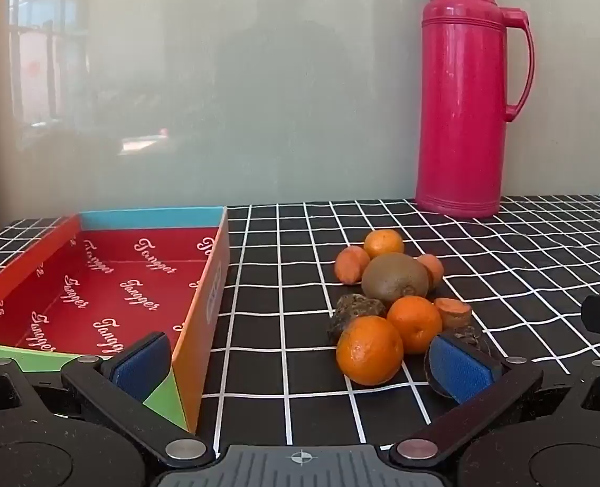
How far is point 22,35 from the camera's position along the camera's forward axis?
0.486m

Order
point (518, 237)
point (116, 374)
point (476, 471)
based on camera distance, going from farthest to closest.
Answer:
1. point (518, 237)
2. point (116, 374)
3. point (476, 471)

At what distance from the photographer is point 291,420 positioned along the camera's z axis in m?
0.208

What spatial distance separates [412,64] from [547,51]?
286 millimetres

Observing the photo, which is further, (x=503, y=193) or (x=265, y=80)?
(x=503, y=193)

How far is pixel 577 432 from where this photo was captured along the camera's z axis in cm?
5.4

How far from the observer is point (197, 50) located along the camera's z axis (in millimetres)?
536

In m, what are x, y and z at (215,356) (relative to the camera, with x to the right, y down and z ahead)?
(-0.058, 0.078, 0.260)

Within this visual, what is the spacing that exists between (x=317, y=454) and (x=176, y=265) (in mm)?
354

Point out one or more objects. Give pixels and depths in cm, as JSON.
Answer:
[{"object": "tall crimson flask", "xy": [469, 87], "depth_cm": 47.3}, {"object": "biggest", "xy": [369, 350], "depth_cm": 21.8}, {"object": "open cardboard box", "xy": [91, 293], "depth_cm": 33.1}]

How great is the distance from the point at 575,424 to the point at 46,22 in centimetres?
76.3

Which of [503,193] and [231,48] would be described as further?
[503,193]

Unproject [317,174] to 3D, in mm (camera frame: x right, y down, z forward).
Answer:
(27, -109, 618)

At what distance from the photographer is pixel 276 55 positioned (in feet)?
1.799

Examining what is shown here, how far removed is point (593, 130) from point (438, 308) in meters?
0.665

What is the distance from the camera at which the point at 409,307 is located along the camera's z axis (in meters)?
0.253

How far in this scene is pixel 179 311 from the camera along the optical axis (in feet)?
1.018

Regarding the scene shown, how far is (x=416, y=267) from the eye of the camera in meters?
0.297
